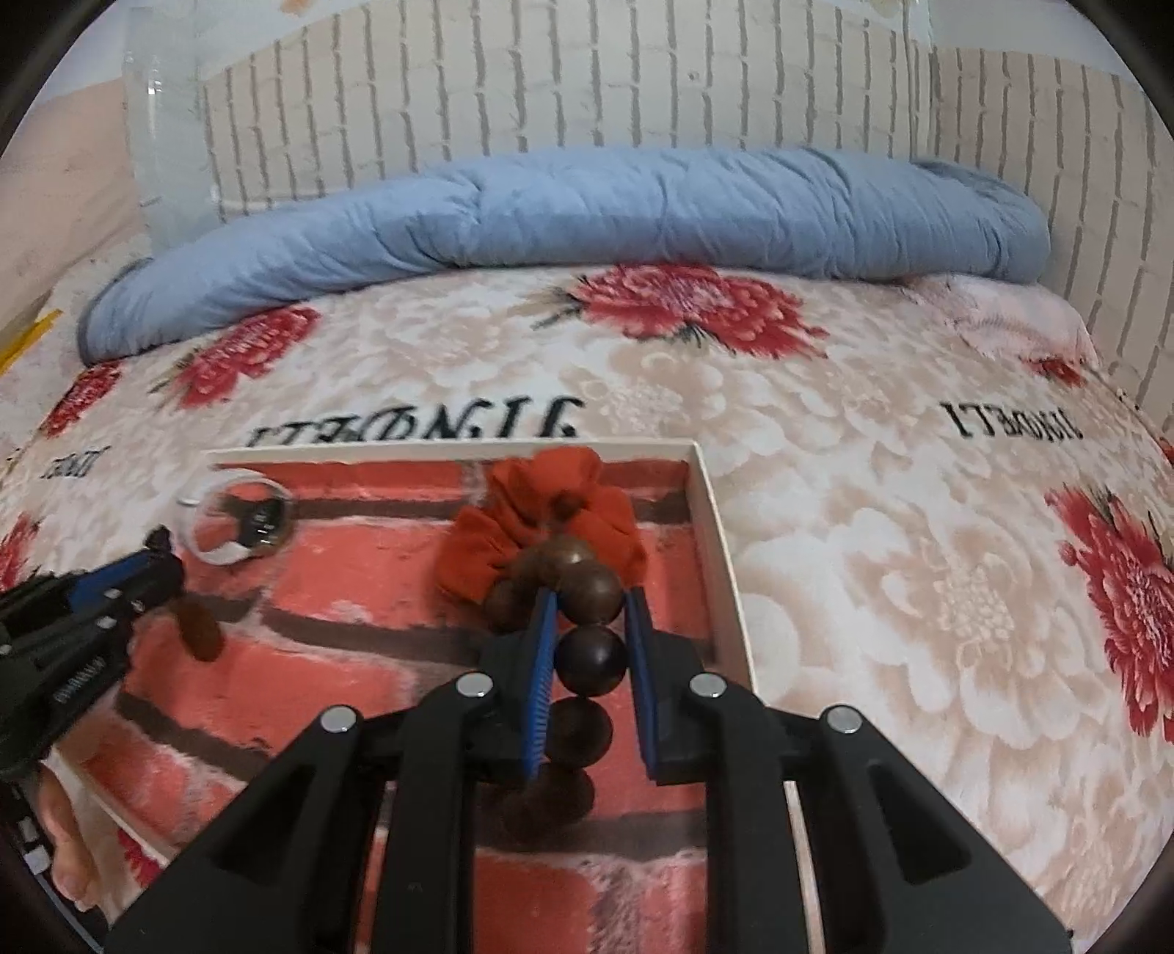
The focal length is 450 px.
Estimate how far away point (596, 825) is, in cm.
12.7
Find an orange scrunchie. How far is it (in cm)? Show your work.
Pixel: (552, 488)
Edges: (450, 532), (633, 512)
Size in pixels = sqrt((633 - 450)^2 + (532 - 512)^2) = 184 px
Real size ≈ 8.3 cm
Depth = focal length * real size / size in pixels = 450 * 8.3 / 184 = 20.3 cm
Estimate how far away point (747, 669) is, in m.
0.142
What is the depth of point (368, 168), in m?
0.751
